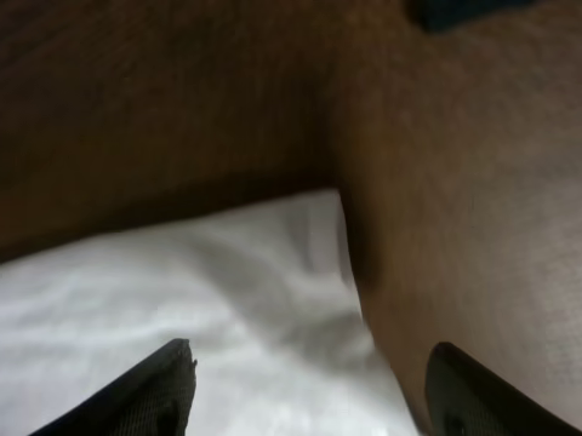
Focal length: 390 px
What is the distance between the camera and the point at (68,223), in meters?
0.133
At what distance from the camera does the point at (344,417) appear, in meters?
0.135
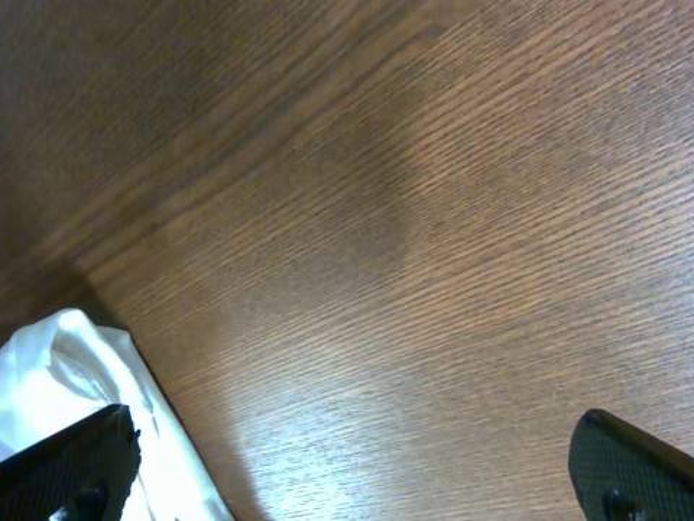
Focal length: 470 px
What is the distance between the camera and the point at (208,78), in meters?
0.180
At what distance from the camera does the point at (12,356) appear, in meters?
0.217
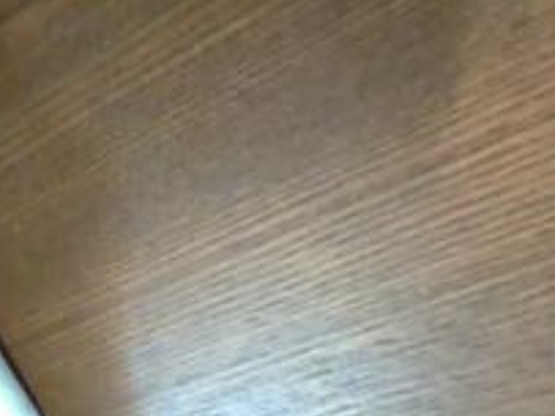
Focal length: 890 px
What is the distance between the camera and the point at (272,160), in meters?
0.199
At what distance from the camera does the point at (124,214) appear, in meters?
0.224
